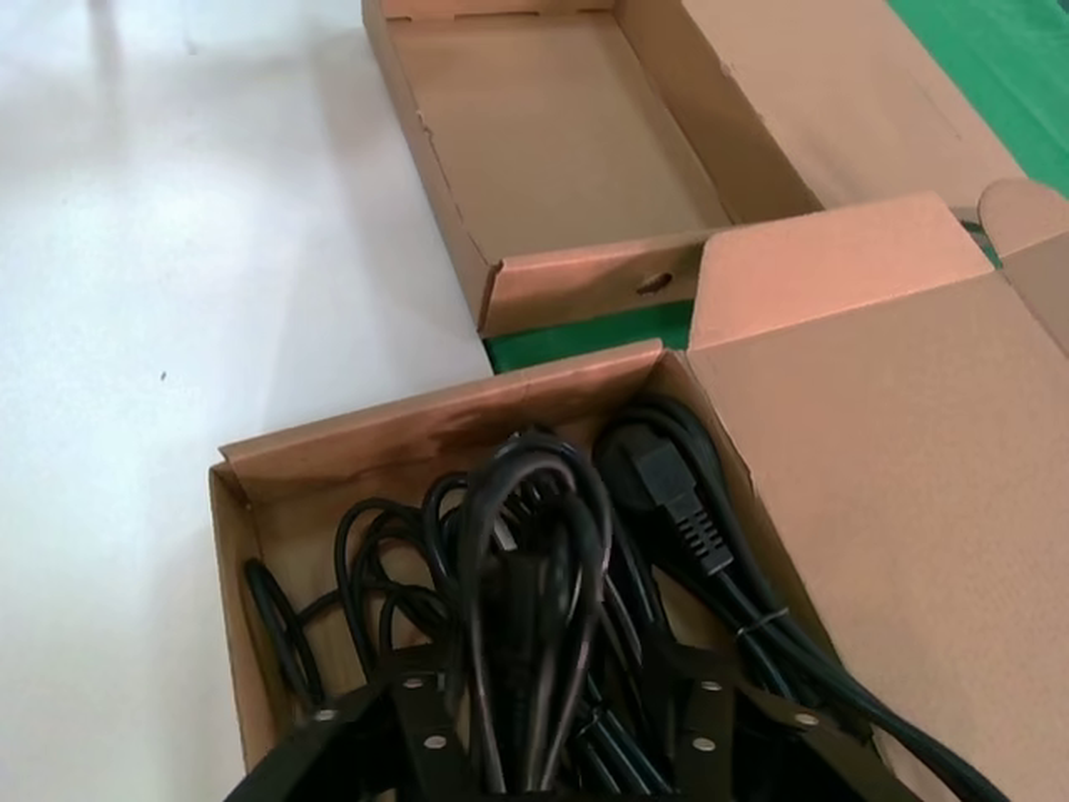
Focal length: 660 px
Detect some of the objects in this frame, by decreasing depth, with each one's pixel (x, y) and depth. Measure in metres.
green cloth: [1009, 59]; 0.521 m
brown cardboard box: [577, 159]; 0.385 m
brown cardboard box: [886, 408]; 0.272 m

